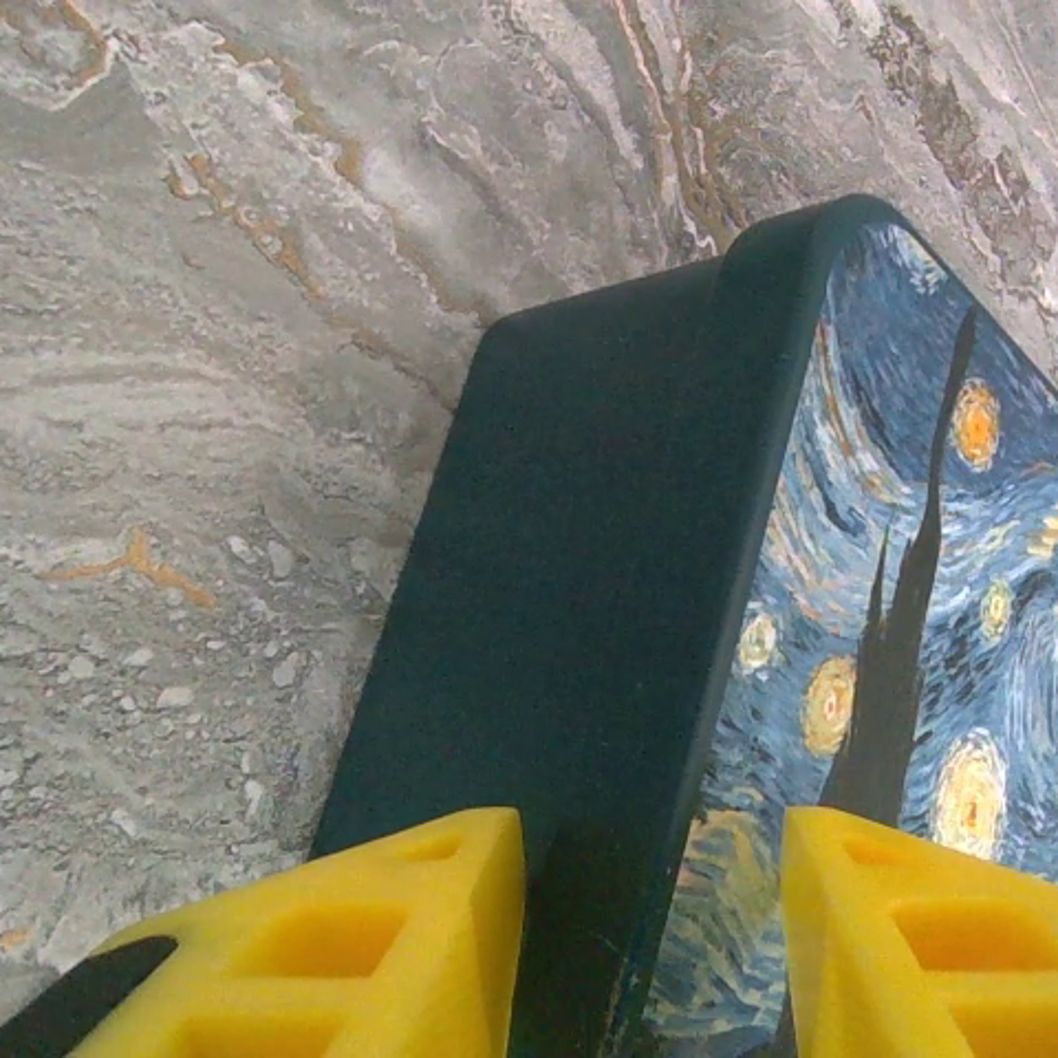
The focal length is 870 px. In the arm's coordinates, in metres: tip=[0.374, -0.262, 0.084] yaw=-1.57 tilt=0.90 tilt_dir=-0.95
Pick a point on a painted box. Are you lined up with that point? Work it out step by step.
Painted box: pixel (585, 571)
Spot straight below the gripper: (641, 849)
Offset right in the picture: about 0.004 m
Offset up in the picture: about 0.029 m
Picture right, in the arm's axes = (cos(yaw), sin(yaw)) = (cos(-1.57), sin(-1.57)) = (0.001, -1.000)
Picture up, in the arm's axes = (-sin(yaw), cos(yaw)) = (1.000, 0.001)
Move = offset right * picture right + offset up * picture up = 0.004 * (0.001, -1.000) + 0.029 * (1.000, 0.001) = (0.029, -0.004) m
New position = tip + move = (0.374, -0.262) + (0.029, -0.004) = (0.403, -0.266) m
Length of the move = sqrt(0.029^2 + (-0.004)^2) = 0.029 m
Lined up (within 0.02 m)? 0.029 >= 0.02, so no
